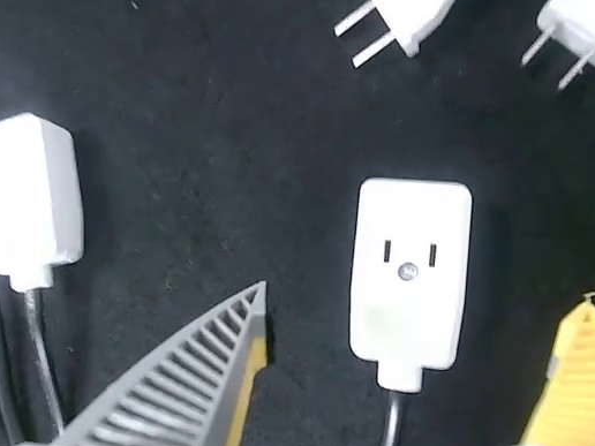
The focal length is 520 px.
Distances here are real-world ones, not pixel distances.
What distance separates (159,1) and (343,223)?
107 mm

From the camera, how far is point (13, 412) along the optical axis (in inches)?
7.31

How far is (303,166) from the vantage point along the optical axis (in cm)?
17.3

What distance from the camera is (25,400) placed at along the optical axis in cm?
18.8

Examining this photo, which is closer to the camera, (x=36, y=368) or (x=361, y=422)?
(x=361, y=422)

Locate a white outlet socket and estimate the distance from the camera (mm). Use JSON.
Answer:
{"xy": [412, 267], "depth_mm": 144}

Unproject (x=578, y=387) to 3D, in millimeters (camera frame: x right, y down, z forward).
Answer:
(50, 29, 94)

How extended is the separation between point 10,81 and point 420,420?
7.55 inches

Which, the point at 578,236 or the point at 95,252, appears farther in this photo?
the point at 95,252

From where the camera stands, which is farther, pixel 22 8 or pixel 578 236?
pixel 22 8

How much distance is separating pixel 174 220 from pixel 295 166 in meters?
0.046

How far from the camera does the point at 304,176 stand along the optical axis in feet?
0.567

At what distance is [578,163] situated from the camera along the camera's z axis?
0.154 metres

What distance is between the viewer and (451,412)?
0.155 m

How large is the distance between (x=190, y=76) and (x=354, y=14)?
61 mm

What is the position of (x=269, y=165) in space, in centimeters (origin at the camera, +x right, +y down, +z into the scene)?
(-1.0, -1.9, 17.6)

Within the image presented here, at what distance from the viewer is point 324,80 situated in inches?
6.88

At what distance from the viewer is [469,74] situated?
0.538 feet
